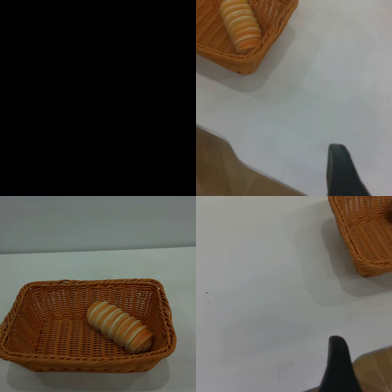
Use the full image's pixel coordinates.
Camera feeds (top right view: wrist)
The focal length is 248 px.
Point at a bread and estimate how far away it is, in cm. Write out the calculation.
Position in the image: (240, 24)
Edge pixels: (226, 30), (255, 17)
Size in pixels = √((255 − 226)² + (30 − 17)²) = 32 px
Actual size ≈ 6.1 cm
Distance from the camera = focal length × actual size ÷ size in pixels = 248 × 6.1 ÷ 32 = 47.3 cm
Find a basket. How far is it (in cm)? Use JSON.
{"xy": [211, 37], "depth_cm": 52.3}
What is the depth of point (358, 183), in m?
0.09
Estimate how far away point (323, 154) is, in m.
0.43
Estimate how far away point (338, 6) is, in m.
0.60
